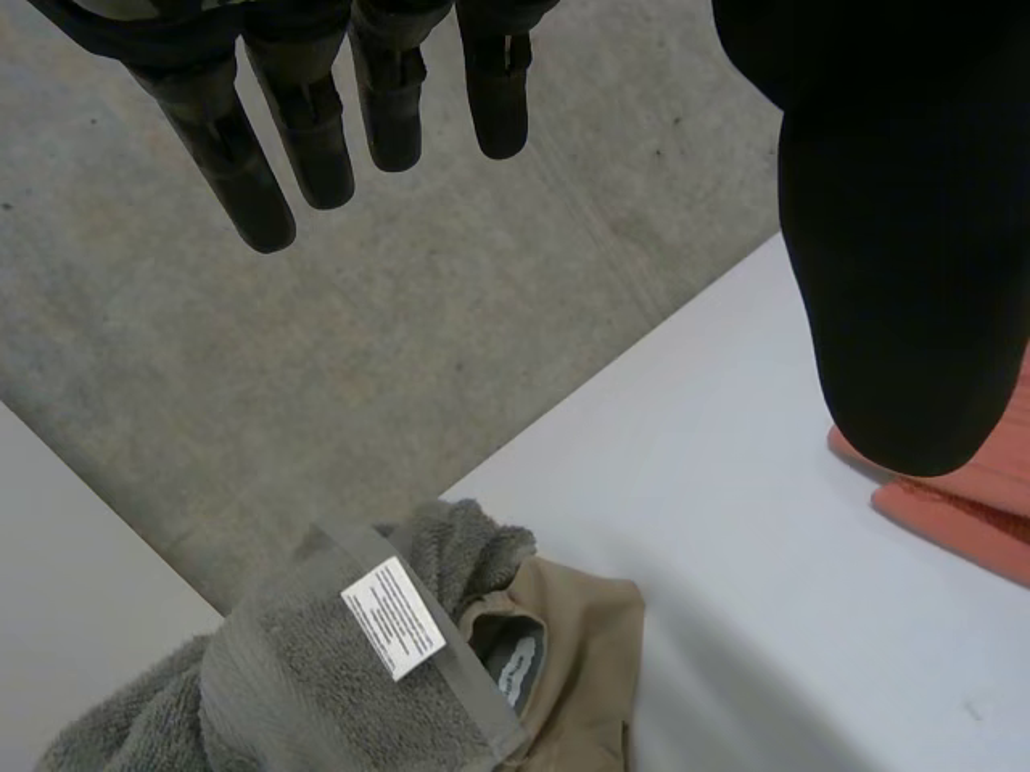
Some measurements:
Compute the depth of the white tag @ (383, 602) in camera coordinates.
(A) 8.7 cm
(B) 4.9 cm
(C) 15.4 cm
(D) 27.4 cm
D
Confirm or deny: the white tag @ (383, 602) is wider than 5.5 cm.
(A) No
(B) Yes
A
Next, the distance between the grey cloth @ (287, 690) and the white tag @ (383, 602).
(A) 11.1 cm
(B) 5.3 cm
B
